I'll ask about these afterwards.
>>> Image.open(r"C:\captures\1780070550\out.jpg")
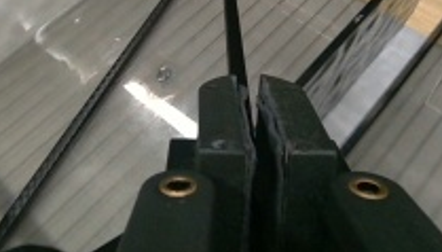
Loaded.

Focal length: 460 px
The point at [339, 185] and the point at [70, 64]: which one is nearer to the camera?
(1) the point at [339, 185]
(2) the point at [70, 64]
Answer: 1
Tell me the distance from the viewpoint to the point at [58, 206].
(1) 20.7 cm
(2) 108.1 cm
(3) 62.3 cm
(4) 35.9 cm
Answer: 1
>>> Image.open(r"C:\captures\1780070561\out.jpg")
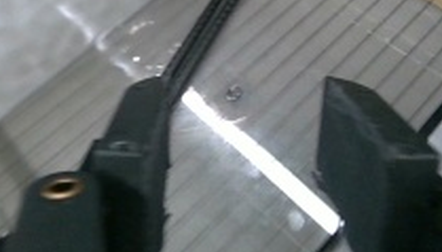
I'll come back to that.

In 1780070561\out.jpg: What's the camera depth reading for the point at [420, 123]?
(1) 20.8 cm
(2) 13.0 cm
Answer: 1
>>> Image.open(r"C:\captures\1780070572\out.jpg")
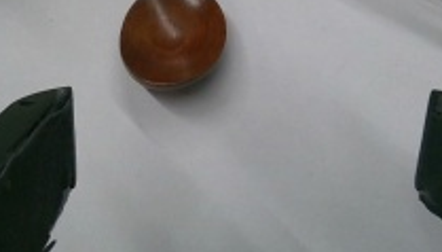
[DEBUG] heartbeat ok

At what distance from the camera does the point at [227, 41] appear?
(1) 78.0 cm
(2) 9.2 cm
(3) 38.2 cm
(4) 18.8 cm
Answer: 4
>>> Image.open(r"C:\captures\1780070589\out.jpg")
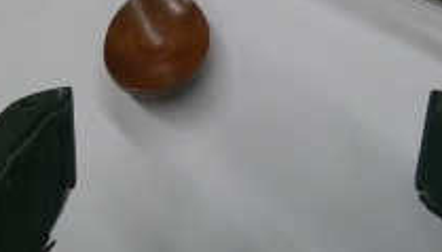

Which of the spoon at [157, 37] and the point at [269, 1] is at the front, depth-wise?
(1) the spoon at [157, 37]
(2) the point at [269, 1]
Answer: 1
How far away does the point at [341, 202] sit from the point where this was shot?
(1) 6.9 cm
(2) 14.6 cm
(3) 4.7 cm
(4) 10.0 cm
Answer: 2
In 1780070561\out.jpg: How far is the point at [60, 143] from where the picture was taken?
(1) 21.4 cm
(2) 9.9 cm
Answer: 1
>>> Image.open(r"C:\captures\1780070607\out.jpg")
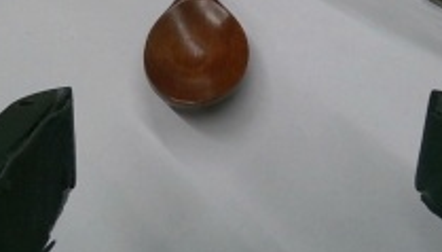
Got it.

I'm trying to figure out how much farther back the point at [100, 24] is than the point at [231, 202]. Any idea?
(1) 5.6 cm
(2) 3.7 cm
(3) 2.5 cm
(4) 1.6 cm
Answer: 1
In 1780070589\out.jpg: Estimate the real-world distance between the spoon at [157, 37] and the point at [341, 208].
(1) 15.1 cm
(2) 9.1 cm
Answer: 2
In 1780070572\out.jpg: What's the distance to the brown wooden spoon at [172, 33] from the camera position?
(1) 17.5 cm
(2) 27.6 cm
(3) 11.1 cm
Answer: 1
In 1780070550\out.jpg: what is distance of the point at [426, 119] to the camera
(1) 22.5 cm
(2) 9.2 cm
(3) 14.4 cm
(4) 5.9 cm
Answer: 1
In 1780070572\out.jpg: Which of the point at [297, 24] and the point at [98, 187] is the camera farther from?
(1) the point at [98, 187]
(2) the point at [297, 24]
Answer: 2
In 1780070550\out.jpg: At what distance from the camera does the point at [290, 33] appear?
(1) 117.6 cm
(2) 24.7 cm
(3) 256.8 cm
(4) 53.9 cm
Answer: 2
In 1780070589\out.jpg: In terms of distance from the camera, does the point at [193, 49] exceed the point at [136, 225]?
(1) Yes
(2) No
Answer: 1
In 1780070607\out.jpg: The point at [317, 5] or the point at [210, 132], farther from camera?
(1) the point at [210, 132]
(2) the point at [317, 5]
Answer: 2
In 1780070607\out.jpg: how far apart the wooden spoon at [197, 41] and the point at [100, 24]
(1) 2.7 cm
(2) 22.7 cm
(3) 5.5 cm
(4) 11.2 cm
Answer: 3
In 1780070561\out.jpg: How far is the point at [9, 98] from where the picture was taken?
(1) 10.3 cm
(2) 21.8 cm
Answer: 2
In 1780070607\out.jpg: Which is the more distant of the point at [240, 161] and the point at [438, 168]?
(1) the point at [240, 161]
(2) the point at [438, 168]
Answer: 1
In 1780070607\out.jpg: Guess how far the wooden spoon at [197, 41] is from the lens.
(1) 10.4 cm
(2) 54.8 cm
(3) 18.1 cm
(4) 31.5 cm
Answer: 3
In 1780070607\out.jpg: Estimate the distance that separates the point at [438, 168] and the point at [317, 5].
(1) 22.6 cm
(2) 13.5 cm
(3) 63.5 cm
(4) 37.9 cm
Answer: 2
